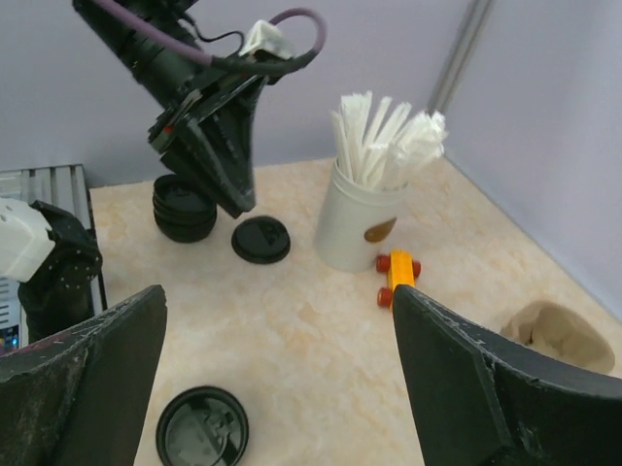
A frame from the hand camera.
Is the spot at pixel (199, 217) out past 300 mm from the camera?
Yes
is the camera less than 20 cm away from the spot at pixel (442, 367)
Yes
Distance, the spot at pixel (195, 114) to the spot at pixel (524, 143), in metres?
0.684 m
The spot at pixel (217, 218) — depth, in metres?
0.661 m
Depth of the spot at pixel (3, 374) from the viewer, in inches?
2.7 in
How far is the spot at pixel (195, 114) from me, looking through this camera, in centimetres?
30.3 cm
